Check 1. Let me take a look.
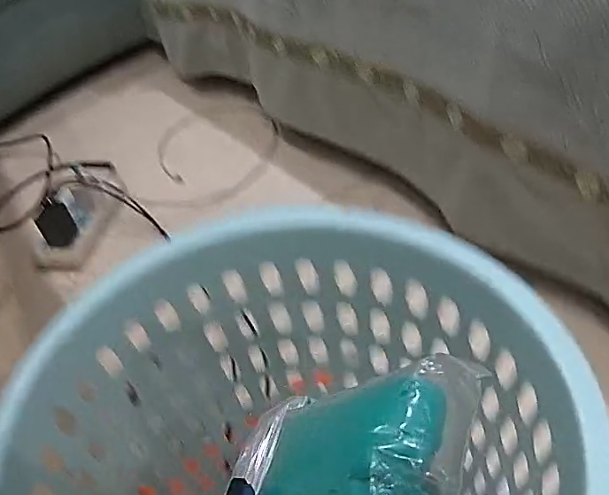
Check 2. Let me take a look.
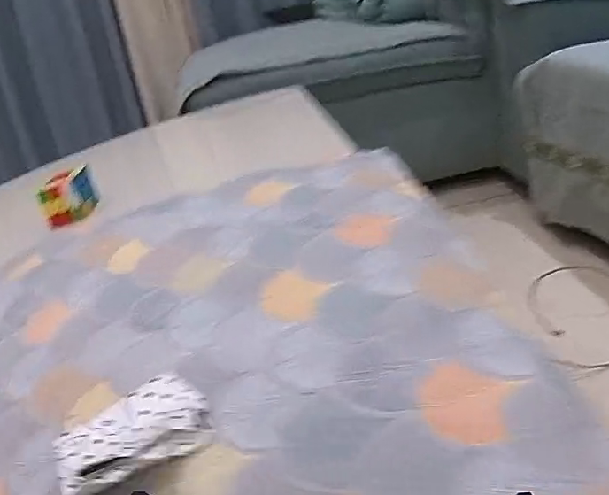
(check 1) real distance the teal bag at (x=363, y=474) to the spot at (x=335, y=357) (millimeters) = 246
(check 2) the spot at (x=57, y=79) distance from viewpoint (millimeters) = 1963
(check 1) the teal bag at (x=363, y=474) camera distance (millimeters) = 90
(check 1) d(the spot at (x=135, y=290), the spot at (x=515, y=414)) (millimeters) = 201
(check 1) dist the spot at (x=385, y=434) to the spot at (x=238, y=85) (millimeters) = 1100
